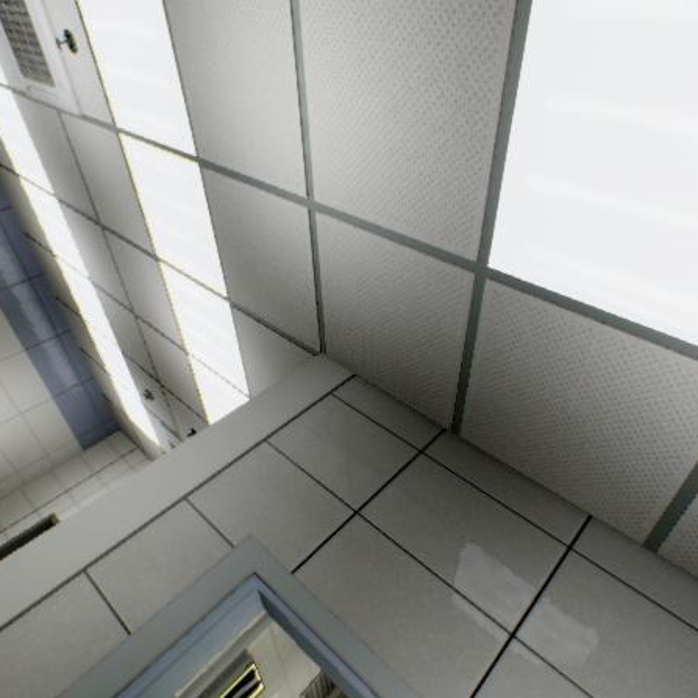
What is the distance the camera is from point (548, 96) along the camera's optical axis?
5.07ft

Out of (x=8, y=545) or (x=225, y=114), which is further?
(x=8, y=545)

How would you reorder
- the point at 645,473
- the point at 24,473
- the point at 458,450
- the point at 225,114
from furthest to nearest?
the point at 24,473 → the point at 225,114 → the point at 458,450 → the point at 645,473

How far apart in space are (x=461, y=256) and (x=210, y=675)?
3.18 m

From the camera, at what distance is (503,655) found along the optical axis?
1.77 m

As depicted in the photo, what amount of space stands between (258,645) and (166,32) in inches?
160

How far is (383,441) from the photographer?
262cm

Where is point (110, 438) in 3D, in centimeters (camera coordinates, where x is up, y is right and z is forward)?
(-170, -446, 947)

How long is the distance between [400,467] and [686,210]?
162 centimetres

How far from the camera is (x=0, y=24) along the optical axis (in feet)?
13.4

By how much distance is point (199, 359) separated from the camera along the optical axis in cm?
482

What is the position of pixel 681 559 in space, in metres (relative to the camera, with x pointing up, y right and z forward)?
(-0.87, 1.37, 1.96)

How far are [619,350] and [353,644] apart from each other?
4.75 ft

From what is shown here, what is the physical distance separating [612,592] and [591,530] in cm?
28

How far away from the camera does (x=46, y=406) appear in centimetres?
838

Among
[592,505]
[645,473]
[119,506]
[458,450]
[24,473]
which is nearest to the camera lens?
[645,473]

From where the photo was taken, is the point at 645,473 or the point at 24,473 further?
the point at 24,473

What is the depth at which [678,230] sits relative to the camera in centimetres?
145

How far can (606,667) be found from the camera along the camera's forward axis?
1723mm

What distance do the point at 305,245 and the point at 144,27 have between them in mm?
1483

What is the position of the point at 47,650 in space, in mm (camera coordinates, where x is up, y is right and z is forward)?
(-1137, -1128, 1864)

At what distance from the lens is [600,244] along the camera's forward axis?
163 centimetres

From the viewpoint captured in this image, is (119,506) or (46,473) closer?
(119,506)
